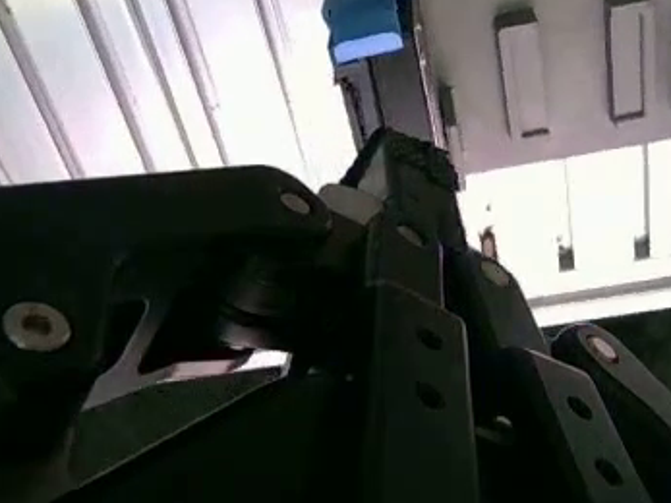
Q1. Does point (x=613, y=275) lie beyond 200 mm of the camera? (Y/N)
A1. Y

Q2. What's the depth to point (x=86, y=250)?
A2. around 84 mm

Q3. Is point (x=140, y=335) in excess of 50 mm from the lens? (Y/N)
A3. Y

